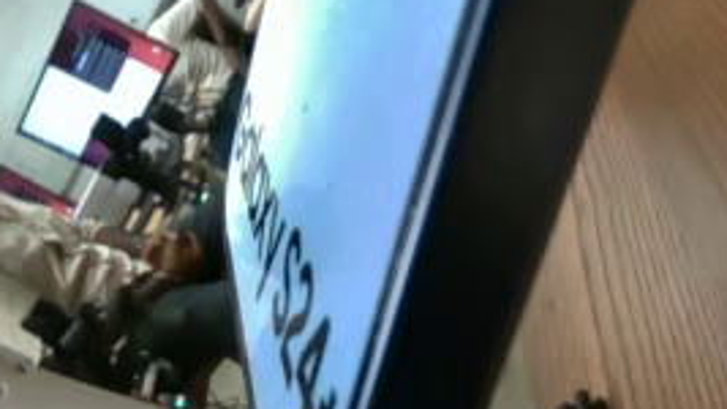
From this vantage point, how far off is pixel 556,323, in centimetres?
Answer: 61.3 cm, roughly.
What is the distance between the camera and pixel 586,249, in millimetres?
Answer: Around 625 mm.
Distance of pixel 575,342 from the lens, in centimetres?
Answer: I'd estimate 58.4 cm.
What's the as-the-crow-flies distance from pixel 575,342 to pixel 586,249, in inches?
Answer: Straight line: 2.9 in.
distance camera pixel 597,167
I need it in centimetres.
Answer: Somewhere near 66.1 cm.
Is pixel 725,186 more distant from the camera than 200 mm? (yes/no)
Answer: Yes
